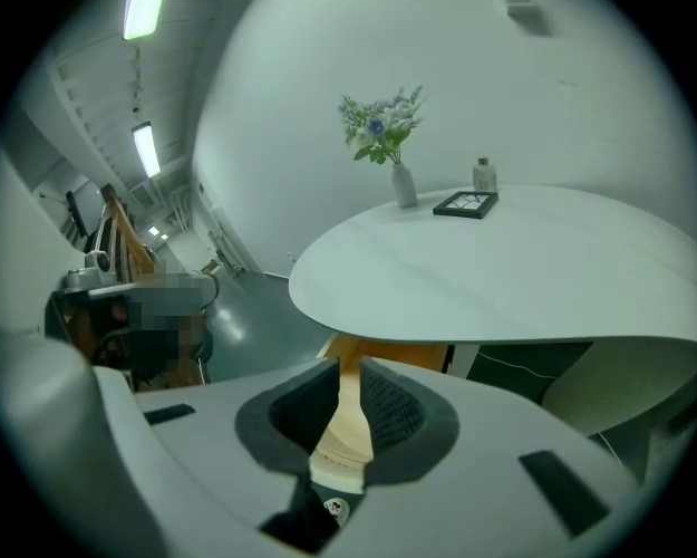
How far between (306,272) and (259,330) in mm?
1667

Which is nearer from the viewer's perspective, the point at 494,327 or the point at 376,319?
the point at 494,327

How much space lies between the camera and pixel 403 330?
0.531 ft

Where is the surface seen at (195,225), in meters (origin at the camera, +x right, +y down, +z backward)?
(-4.222, -1.453, -3.606)

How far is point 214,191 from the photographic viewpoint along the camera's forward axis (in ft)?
6.627

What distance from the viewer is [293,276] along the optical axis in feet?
1.182

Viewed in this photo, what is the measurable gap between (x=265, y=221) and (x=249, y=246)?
44.97 inches

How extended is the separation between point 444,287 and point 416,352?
228 millimetres

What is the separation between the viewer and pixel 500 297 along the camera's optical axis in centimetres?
14.0

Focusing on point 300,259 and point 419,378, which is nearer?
point 419,378

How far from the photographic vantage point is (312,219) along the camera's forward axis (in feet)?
3.449

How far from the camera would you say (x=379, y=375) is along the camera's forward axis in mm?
83

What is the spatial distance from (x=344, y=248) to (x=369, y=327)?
0.788 ft

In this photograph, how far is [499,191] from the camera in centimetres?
34.6

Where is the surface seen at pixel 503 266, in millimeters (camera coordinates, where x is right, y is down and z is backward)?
(195, -16, -167)

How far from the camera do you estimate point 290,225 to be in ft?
4.170

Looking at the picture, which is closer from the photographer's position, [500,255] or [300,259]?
[500,255]
